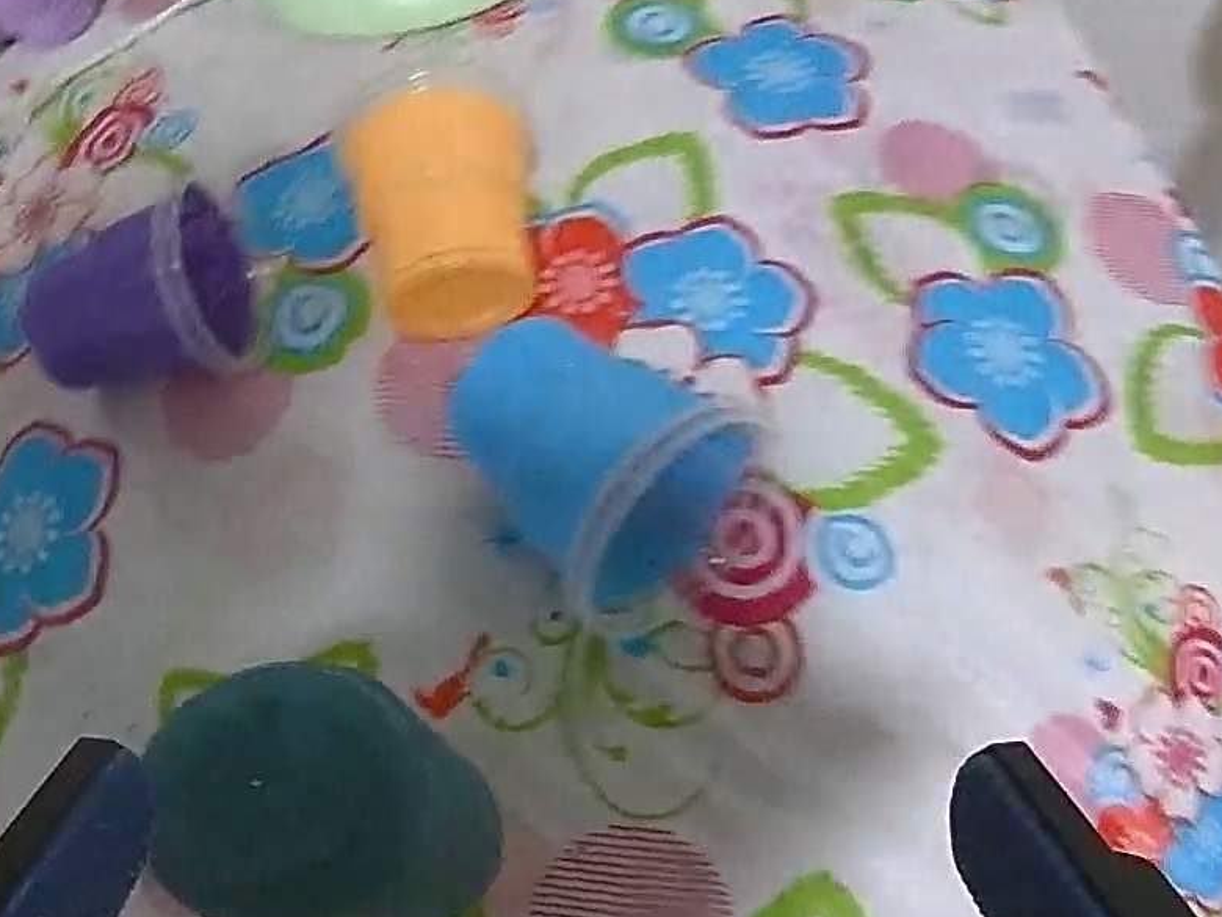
After mirroring the image top-to-bottom, which would appear higher, the purple cup at column 152, row 298 or the blue cup at column 614, row 467?
The blue cup

Someone named the side of the purple cup at column 152, row 298 that the blue cup at column 614, row 467 is on and got it right. Which side did they name, right or left?
Right

For a person facing the camera, which one is on their right, the purple cup at column 152, row 298 or the orange cup at column 441, row 149?
The purple cup

